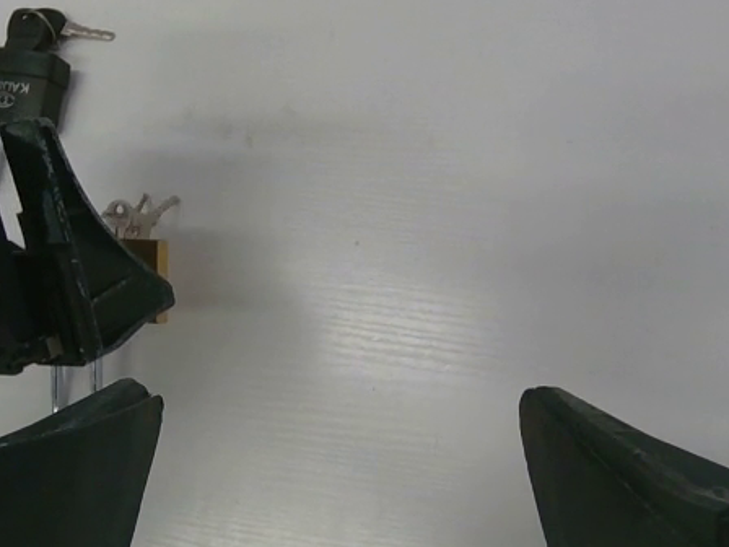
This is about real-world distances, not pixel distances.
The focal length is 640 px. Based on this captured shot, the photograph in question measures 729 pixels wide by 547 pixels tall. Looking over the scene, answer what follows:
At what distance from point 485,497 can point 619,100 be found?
0.750 feet

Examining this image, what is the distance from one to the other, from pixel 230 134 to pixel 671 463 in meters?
0.352

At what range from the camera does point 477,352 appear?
1.140 feet

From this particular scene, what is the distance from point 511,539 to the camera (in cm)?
32.6

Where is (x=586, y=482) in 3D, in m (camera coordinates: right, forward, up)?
(0.038, 0.108, -0.036)

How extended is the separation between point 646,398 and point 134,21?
391mm

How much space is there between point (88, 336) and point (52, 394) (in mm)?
158

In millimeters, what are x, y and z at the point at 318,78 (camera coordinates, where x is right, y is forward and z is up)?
(-28, 396, 118)

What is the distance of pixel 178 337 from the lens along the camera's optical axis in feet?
1.246

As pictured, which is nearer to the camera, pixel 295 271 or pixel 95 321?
pixel 95 321

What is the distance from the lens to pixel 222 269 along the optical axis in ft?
1.258

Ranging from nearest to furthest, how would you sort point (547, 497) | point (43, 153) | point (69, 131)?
point (547, 497) < point (43, 153) < point (69, 131)

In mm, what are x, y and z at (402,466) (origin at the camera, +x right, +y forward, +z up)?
(21, 342, -105)

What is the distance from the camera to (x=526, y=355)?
0.343 metres

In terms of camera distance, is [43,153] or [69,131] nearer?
[43,153]

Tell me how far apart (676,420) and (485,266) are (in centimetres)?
12.5

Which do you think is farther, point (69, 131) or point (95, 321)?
point (69, 131)

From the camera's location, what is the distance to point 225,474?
35.9cm

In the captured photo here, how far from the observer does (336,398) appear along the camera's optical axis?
356 mm

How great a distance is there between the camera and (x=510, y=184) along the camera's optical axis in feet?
1.189

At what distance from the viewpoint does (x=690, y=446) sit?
0.320 meters

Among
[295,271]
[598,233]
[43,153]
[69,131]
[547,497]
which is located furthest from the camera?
[69,131]

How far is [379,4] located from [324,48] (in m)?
0.042
